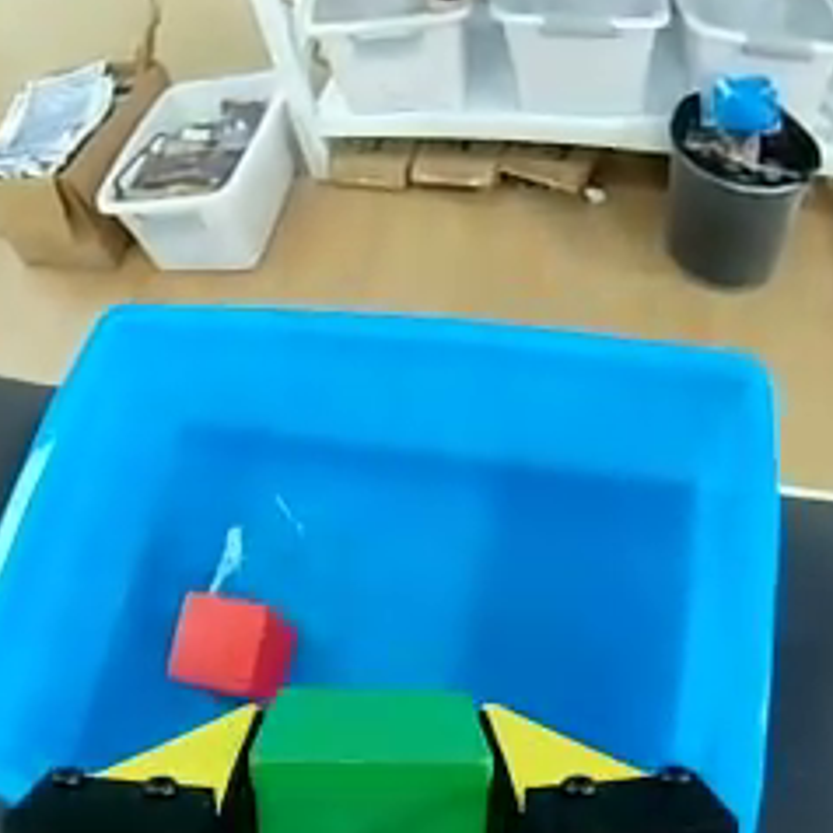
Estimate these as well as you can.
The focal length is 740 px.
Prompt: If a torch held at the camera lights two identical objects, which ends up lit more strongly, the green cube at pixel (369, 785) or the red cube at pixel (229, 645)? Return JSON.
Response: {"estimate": "the green cube"}

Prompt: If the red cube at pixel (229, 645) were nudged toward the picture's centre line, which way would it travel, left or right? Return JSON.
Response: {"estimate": "right"}

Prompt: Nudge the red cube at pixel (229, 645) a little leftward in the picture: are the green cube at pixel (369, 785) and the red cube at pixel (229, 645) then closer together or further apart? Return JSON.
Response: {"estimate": "further apart"}

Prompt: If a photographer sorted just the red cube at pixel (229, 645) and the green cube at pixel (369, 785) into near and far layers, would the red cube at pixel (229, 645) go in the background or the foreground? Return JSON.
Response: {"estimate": "the background"}

